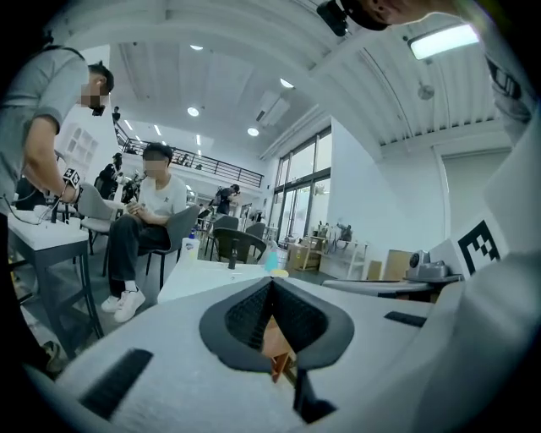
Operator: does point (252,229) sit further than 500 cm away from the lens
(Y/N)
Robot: N
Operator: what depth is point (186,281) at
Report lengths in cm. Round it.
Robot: Around 44 cm.
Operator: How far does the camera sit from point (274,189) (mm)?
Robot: Close to 5784 mm.
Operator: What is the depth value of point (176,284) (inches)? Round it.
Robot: 15 in from the camera.
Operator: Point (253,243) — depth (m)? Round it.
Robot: Around 1.02 m.
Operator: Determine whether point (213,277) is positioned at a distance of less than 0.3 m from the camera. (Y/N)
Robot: N
